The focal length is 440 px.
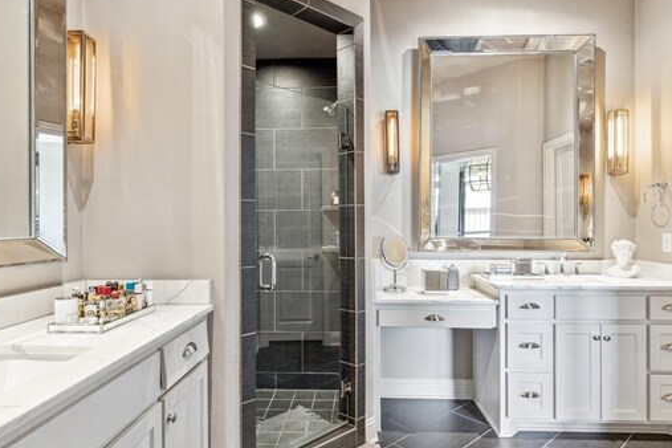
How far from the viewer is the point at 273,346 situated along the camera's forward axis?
125 inches

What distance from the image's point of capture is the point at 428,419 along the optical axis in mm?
2988

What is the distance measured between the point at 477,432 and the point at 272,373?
1.38 meters

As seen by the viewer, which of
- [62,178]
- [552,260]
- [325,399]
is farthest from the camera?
[552,260]

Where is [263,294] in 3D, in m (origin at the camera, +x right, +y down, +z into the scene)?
(-0.55, 0.54, 3.32)

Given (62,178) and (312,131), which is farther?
(312,131)

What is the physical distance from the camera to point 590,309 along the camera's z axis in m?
2.75

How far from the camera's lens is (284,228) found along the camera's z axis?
3393 mm

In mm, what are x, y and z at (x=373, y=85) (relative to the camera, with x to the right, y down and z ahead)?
(273, -1031, 3295)

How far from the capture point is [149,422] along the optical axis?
1.41 meters

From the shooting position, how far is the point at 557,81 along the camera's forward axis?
10.8 ft

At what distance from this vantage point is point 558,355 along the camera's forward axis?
2742mm

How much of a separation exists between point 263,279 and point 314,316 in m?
0.49

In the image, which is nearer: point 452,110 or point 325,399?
point 325,399

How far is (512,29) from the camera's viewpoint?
10.9ft

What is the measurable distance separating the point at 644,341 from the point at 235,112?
2.73 m

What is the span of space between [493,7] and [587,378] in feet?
8.66

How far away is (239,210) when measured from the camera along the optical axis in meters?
2.06

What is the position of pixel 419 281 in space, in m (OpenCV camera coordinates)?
(0.62, 0.43, 3.31)

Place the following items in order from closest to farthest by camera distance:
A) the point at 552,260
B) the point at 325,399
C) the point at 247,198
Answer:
the point at 247,198 < the point at 325,399 < the point at 552,260

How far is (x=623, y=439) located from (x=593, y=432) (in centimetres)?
16

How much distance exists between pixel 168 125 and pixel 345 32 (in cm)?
122

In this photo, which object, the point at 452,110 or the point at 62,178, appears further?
the point at 452,110
